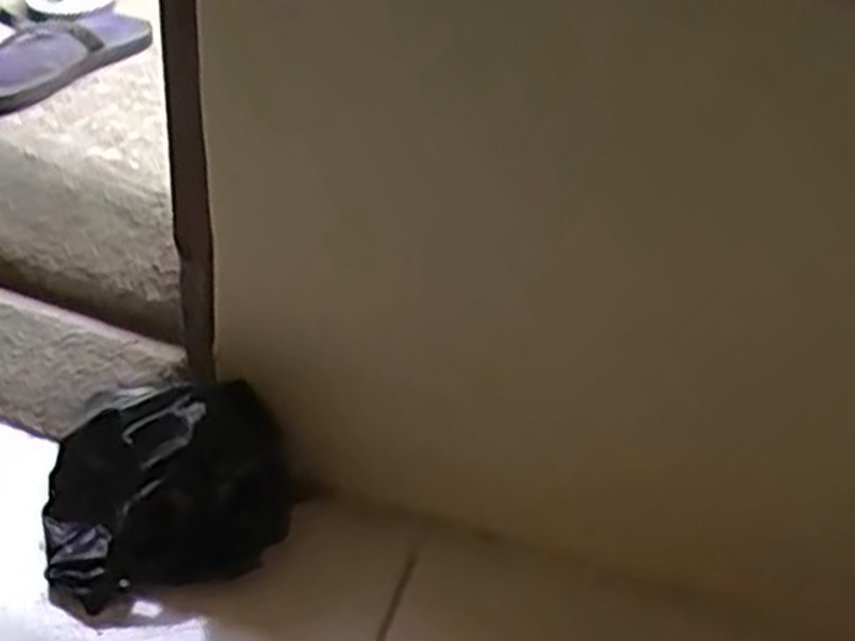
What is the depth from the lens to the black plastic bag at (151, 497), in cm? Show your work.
Edge pixels: (43, 508), (292, 506)
Physical span across the view ≈ 18.3 cm
Span in the image = √((292 - 43)² + (508 - 506)²) = 249 px
Focal length ≈ 1060 px
Distance from the camera = focal length × physical span / span in the image = 1060 × 18.3 / 249 = 77.9 cm
